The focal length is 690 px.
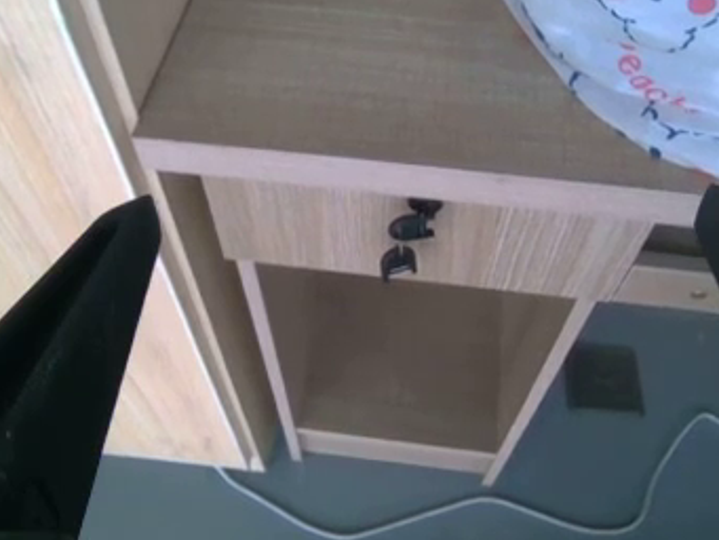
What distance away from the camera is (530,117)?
1.374 feet

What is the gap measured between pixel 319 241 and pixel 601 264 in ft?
0.643

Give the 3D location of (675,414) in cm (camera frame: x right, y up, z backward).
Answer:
(48.9, -22.4, -107.4)

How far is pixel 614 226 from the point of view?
0.443m

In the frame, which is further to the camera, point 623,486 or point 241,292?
point 623,486

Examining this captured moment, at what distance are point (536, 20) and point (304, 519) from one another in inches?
31.08

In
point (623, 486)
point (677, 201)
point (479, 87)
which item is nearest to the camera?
point (677, 201)

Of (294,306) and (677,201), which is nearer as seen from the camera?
(677,201)

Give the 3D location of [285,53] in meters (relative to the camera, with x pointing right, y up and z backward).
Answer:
(-0.046, 0.138, -0.447)

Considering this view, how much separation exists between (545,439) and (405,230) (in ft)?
2.364

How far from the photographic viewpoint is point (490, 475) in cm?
95.4

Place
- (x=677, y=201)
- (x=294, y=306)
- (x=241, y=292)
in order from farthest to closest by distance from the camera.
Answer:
(x=294, y=306), (x=241, y=292), (x=677, y=201)

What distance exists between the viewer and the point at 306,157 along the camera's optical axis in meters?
0.402

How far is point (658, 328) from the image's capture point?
3.788 feet

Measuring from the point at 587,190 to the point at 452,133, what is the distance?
84 mm

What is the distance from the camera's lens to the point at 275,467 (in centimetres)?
101.9

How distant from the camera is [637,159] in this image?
0.401 metres

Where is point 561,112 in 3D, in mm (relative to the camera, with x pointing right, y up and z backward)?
(124, 94, -421)

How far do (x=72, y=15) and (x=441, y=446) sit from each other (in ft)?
2.350

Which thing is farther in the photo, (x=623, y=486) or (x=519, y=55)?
(x=623, y=486)

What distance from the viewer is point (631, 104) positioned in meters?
0.385

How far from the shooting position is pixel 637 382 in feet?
3.590

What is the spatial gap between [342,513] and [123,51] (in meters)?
0.768
